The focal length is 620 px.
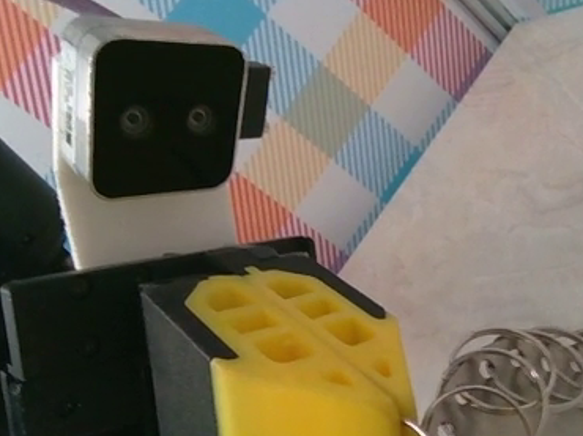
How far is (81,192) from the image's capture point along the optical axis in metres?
0.174

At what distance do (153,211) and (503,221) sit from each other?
428mm

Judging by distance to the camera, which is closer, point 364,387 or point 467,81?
point 364,387

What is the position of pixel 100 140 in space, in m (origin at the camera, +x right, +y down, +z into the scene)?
(-0.046, -0.019, 0.155)

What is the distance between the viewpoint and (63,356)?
0.520 ft

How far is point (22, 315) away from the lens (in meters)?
0.152

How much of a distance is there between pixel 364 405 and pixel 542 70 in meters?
0.629

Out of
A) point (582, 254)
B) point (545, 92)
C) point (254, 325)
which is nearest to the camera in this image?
point (254, 325)

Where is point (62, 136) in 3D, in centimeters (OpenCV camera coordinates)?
(-5.9, -2.1, 16.6)

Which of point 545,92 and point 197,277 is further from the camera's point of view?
point 545,92

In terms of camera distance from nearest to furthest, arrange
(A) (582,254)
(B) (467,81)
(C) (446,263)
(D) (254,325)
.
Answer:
(D) (254,325) → (A) (582,254) → (C) (446,263) → (B) (467,81)

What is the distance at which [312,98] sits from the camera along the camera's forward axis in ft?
2.606

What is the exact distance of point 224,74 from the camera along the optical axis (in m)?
0.168

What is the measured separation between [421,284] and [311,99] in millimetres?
309

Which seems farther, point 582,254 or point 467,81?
point 467,81

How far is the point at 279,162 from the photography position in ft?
2.597

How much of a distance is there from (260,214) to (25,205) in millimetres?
571

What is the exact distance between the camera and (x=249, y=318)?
0.471 feet

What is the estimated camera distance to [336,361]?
12.9 cm

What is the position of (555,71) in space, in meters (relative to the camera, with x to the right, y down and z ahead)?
(0.278, -0.154, 0.635)

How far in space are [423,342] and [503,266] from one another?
0.097 metres

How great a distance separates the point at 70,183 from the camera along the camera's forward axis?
0.566ft

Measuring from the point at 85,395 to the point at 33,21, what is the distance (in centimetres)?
63.8
